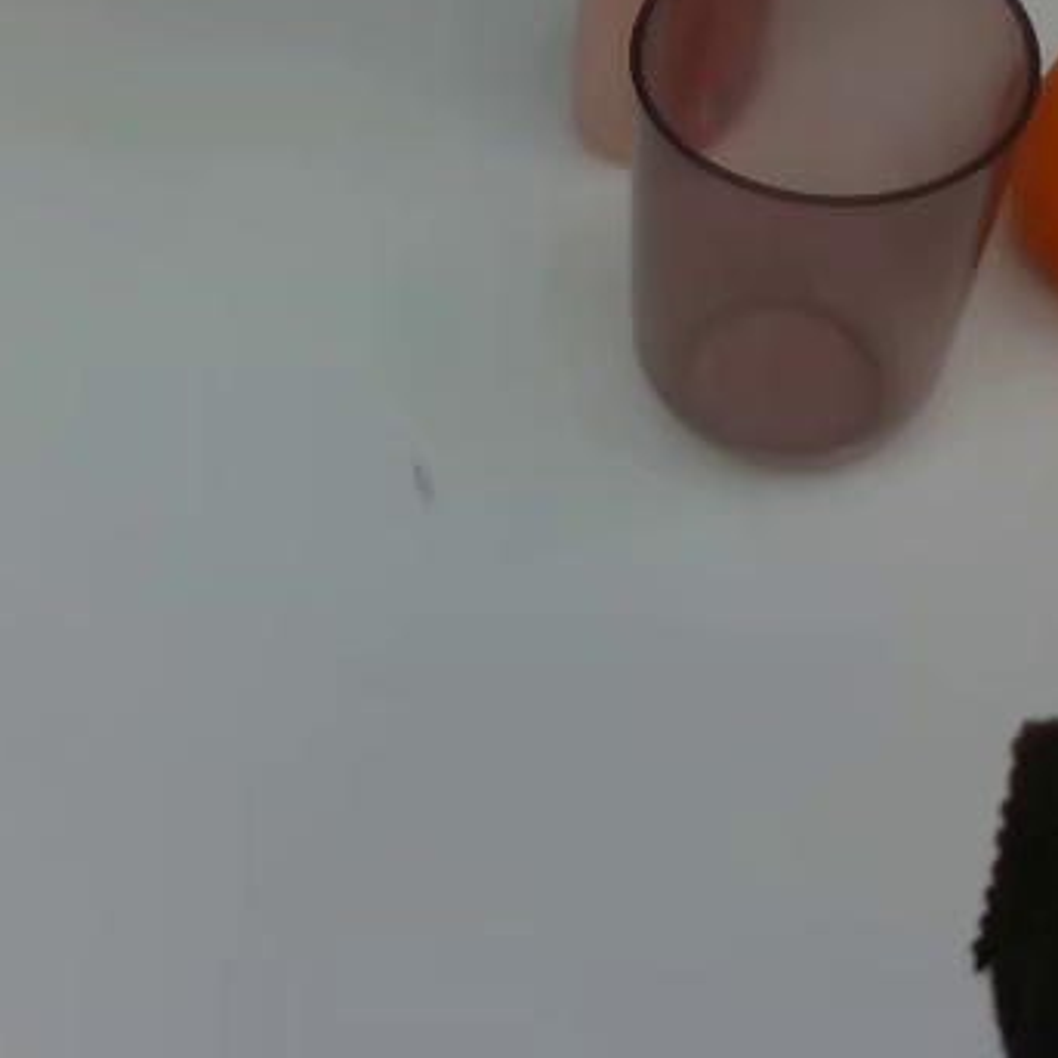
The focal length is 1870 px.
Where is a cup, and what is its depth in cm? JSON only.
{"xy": [834, 69], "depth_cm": 37.8}
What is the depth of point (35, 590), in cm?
39.4
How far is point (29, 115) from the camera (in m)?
0.470
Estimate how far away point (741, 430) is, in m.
0.387
